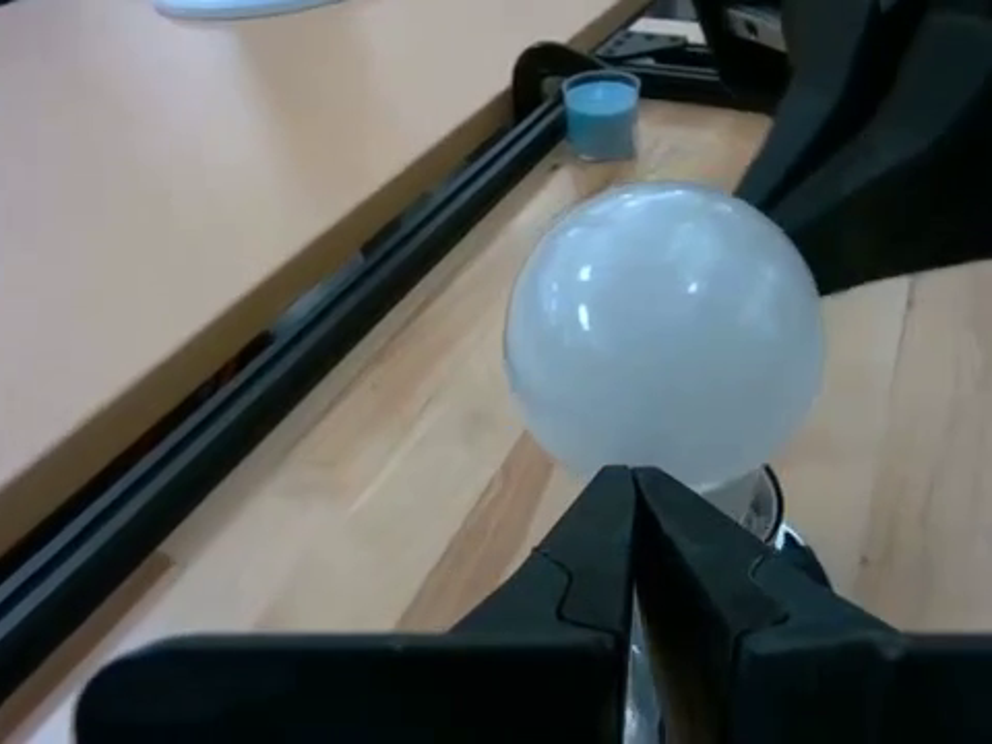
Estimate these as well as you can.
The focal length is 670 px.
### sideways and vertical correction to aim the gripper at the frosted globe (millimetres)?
It needs 5 mm to the right and 23 mm up.

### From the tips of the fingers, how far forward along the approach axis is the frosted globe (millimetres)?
Around 12 mm forward.

